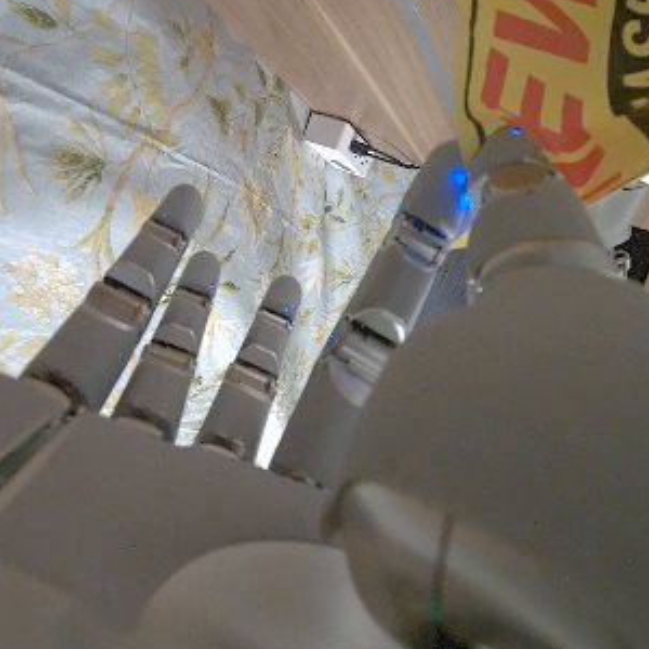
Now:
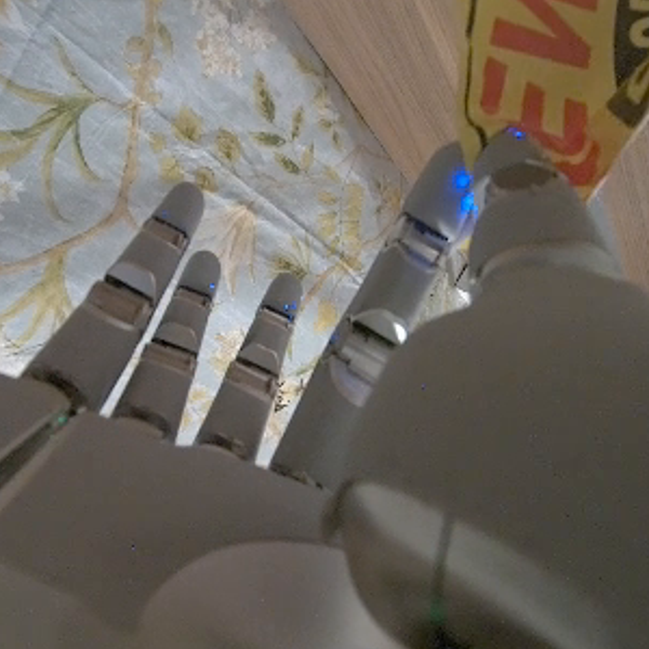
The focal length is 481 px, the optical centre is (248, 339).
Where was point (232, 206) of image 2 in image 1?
out of view
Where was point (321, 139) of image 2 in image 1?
out of view
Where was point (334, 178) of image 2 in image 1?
[110, 27]
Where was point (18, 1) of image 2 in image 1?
out of view
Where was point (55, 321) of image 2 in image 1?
out of view
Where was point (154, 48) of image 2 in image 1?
out of view
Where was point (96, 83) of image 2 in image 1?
out of view
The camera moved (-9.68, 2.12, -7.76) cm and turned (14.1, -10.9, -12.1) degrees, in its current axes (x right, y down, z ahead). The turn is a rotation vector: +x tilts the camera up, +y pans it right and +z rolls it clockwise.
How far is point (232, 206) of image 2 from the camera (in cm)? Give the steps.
In image 1: out of view, so can't triangulate
Estimated depth ≈ 53.9 cm
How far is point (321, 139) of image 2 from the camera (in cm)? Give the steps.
In image 1: out of view, so can't triangulate
Estimated depth ≈ 57.5 cm
